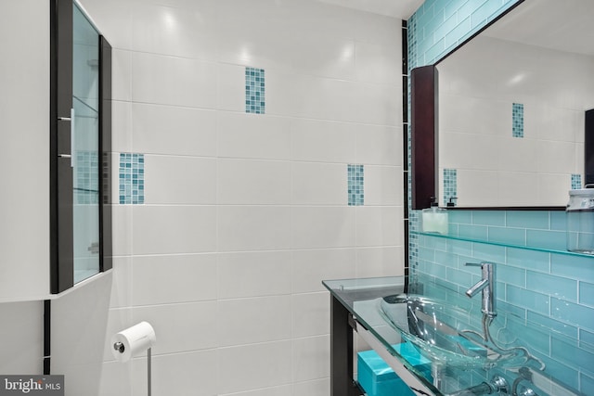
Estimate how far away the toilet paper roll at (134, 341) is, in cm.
122.3
